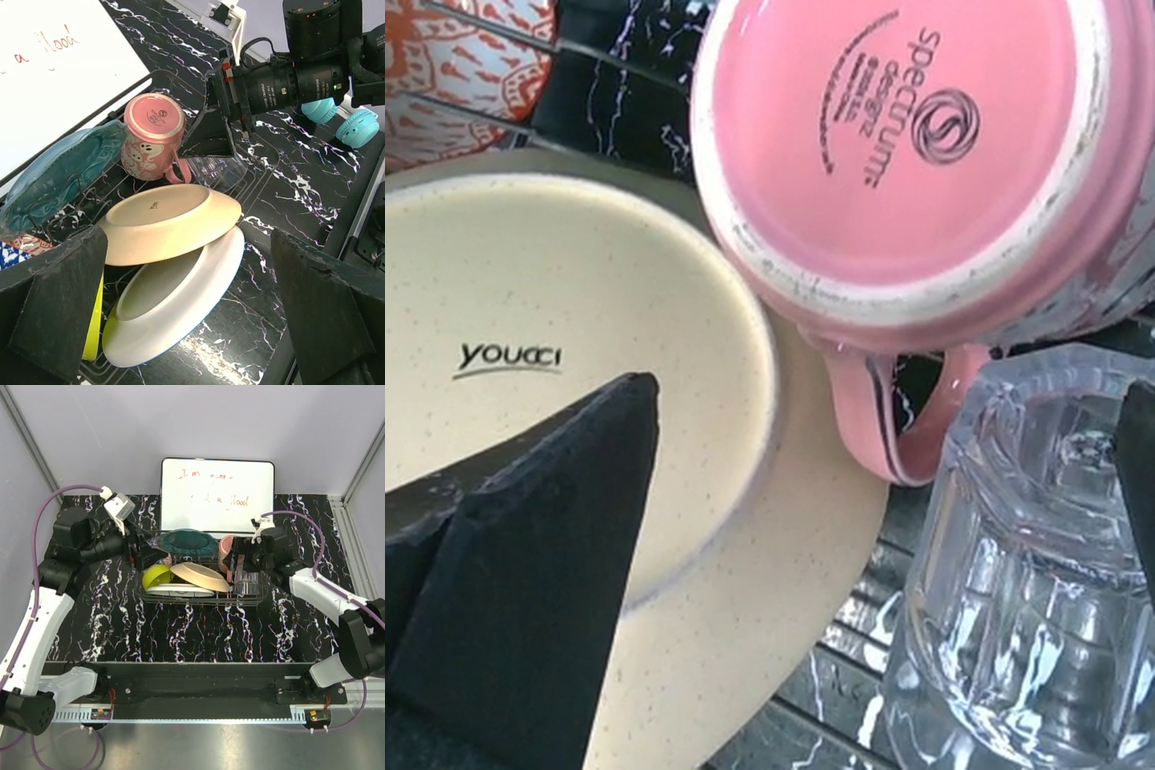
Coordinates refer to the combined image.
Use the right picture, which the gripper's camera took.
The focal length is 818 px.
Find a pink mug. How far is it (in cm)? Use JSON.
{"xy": [933, 100], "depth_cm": 13.2}
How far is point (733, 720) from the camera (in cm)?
18.3
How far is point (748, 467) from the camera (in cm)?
19.8
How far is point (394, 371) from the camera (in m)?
0.19
